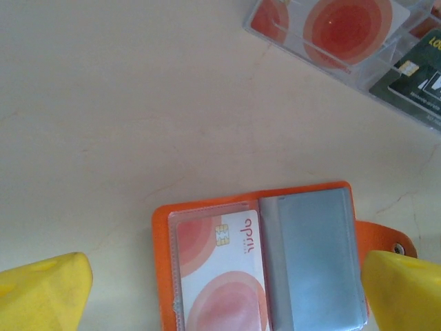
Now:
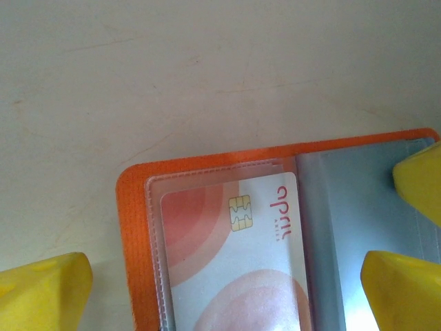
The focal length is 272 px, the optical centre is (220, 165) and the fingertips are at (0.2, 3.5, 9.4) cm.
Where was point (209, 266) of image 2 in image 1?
[203, 266]
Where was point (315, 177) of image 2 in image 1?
[271, 213]
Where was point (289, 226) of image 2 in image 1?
[252, 244]
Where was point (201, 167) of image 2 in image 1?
[200, 207]
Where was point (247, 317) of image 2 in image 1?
[225, 300]
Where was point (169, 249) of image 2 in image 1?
[181, 255]
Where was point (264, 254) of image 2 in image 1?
[236, 261]
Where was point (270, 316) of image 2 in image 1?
[240, 301]
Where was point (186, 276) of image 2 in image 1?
[190, 272]
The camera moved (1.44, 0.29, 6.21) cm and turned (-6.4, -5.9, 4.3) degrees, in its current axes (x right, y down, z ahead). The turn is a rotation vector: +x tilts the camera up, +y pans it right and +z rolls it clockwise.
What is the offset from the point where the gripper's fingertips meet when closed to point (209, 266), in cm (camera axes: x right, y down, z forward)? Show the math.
In image 1: (203, 266)
Lens distortion: small
Corrected for the turn = (203, 266) rotated by (6.4, 5.9, -4.3) degrees = (237, 233)
Parallax in y = 233 − 266 = -33 px
Pixels from centre = 233 − 165 = 68 px
Depth = (focal length × move down − pixels from centre × move ahead) ÷ parallax = (272 × 0.29 − 68 × 6.21) ÷ (-33) = (78.88 − 422.28) ÷ (-33) = -343.4 ÷ (-33) = 10.4 cm
Right of the camera = (x − centre x) × depth ÷ focal length = (209 − 220) × 10.4 ÷ 272 = -0.4 cm
Down from the camera = (y − centre y) × depth ÷ focal length = (266 − 165) × 10.4 ÷ 272 = 3.9 cm
Offset = (right, down, depth) − fingertips = (-0.4, 3.9, 10.4) − (0.2, 3.5, 9.4) = (-0.6, 0.4, 1.0) cm
Between the fingers? maybe
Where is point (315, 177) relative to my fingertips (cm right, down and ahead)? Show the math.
In image 1: (271, 213)
Lens distortion: small, but the parallax is too slight for a reliable depth
Depth by eye ≈ 11.2 cm
Right of the camera = (x − centre x) × depth ÷ focal length = (315 − 220) × 11.2 ÷ 272 = 3.9 cm
Down from the camera = (y − centre y) × depth ÷ focal length = (177 − 165) × 11.2 ÷ 272 = 0.5 cm
Offset = (right, down, depth) − fingertips = (3.9, 0.5, 11.2) − (0.2, 3.5, 9.4) = (3.7, -3.0, 1.8) cm
Between the fingers? no
